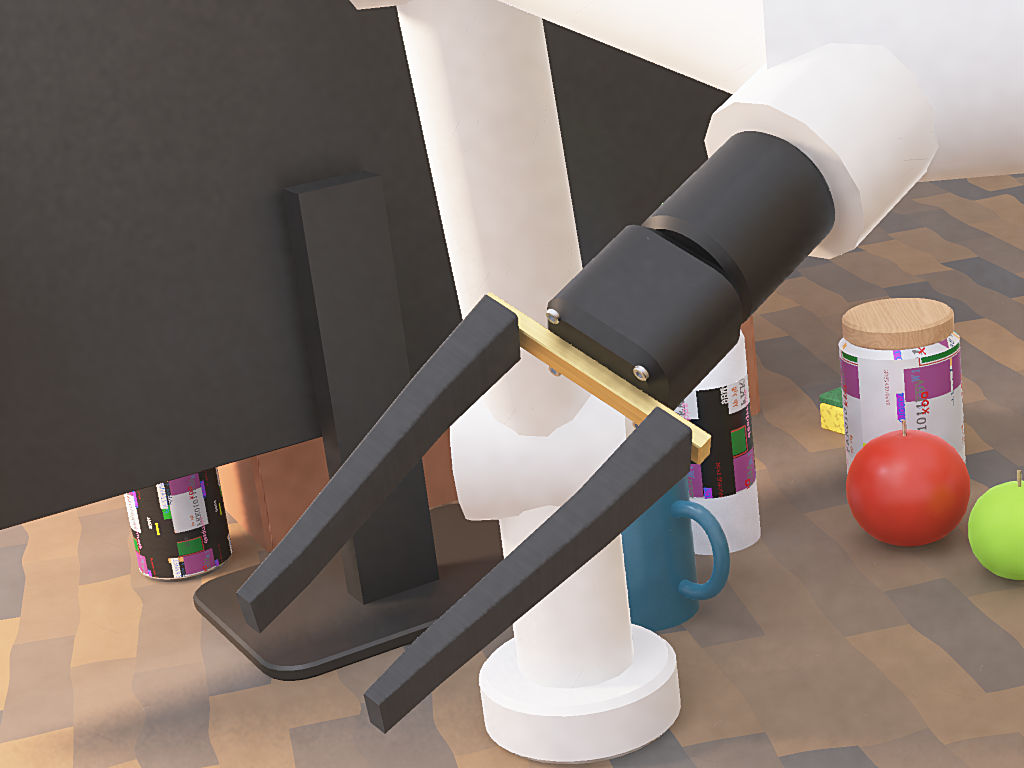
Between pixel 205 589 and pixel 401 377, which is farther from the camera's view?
pixel 205 589

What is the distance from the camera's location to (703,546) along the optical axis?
48.20 inches

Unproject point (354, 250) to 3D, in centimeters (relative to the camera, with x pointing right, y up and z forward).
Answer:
(-9.6, 8.1, 113.3)

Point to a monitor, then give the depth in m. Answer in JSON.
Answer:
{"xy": [264, 268], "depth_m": 1.136}

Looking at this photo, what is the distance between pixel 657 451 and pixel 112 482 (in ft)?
2.11

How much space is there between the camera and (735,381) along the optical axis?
1.19 meters

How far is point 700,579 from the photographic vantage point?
46.88 inches

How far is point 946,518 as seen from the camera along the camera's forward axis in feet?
3.84

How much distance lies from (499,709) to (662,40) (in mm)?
438

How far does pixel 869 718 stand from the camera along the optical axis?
1.00 m

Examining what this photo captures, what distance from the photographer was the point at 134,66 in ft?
3.51

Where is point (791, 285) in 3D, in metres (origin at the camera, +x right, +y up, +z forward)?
(0.270, 0.095, 1.798)

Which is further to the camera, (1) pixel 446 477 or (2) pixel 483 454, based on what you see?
(1) pixel 446 477

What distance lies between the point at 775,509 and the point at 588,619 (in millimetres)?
332

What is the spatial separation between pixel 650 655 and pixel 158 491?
0.40m

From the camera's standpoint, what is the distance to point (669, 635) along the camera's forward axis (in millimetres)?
1121

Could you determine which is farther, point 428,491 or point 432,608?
point 428,491

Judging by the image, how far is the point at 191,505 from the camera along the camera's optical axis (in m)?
1.27
